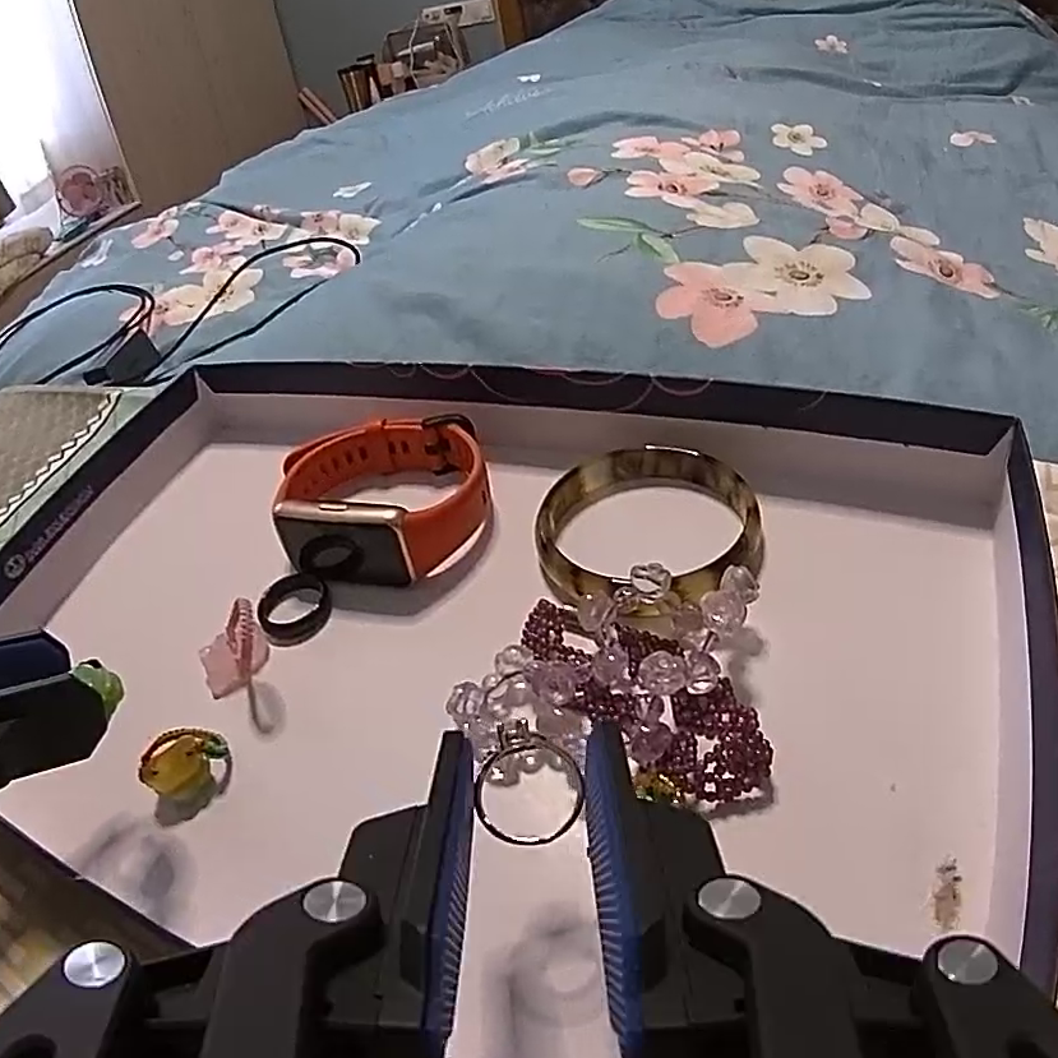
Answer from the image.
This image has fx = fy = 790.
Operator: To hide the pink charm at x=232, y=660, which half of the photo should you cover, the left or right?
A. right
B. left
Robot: B
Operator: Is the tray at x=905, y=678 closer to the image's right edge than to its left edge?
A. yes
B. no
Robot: A
